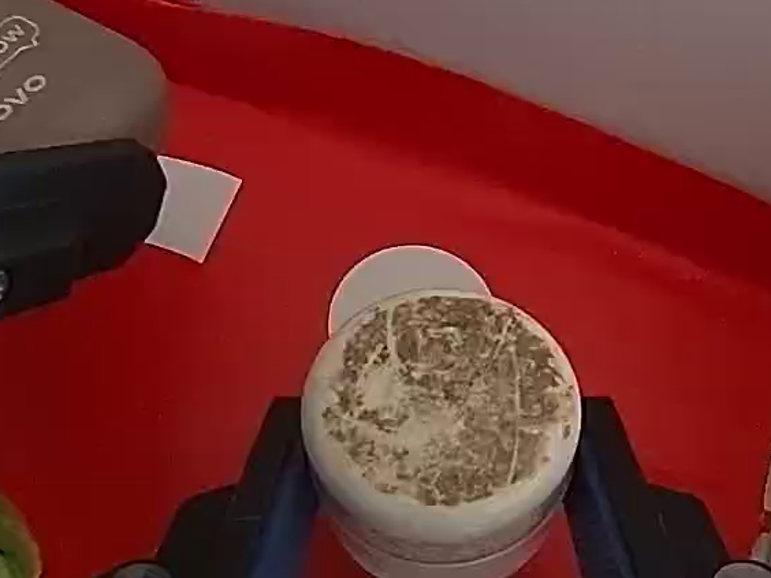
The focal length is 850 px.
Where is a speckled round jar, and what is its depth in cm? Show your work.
Location: (438, 399)
Edge pixels: (305, 442), (577, 442)
Apparent size = 577 − 305 = 272 px
True size ≈ 3.1 cm
Depth = focal length × true size / apparent size = 850 × 3.1 / 272 = 9.7 cm
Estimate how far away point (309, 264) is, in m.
0.143
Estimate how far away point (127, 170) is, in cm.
9.8
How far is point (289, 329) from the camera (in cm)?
13.7
